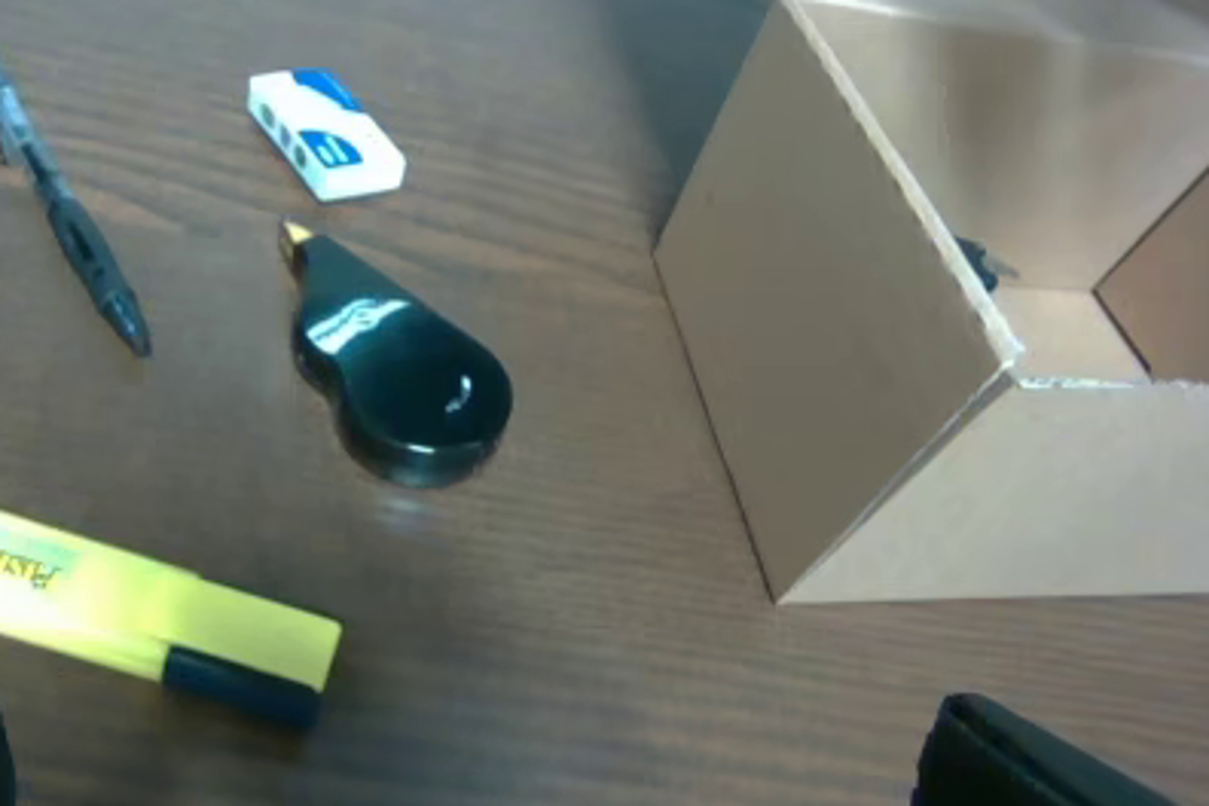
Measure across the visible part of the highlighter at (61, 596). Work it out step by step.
True size ≈ 2.3 cm
Opposite edges: (46, 646), (80, 539)
Size in pixels = √((80 − 46)² + (646 − 539)²) = 112 px
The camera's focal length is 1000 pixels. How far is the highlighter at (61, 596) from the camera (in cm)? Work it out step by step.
Depth = focal length × true size ÷ size in pixels = 1000 × 2.3 ÷ 112 = 20.5 cm
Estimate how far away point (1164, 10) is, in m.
0.316
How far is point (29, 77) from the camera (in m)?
0.329
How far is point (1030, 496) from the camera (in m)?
0.229
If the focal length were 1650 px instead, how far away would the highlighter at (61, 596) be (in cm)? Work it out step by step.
Depth = focal length × true size ÷ size in pixels = 1650 × 2.3 ÷ 112 = 33.9 cm
